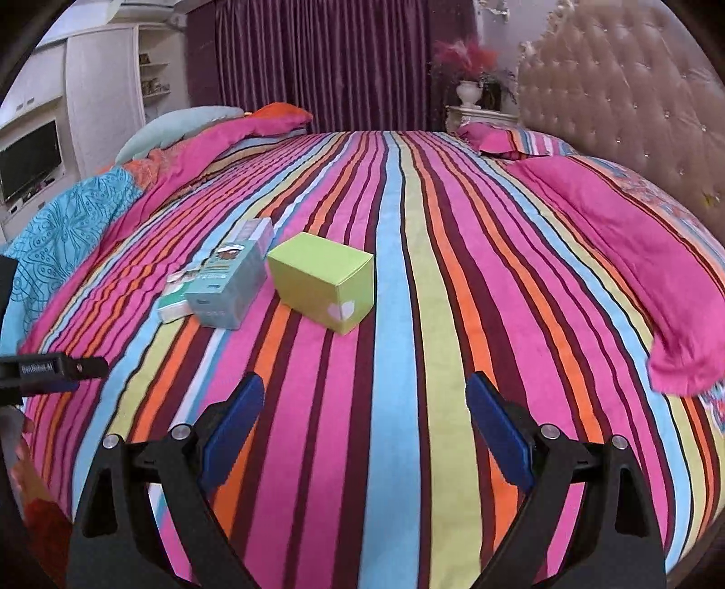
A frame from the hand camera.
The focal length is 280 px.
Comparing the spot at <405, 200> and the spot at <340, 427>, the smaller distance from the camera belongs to the spot at <340, 427>.
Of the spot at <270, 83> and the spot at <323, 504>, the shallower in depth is the spot at <323, 504>.
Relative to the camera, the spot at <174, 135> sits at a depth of 595 millimeters.
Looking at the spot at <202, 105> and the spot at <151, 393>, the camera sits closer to the spot at <151, 393>.
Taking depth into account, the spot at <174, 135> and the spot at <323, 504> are 970 millimeters apart.
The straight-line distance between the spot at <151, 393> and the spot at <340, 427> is 176 millimeters.
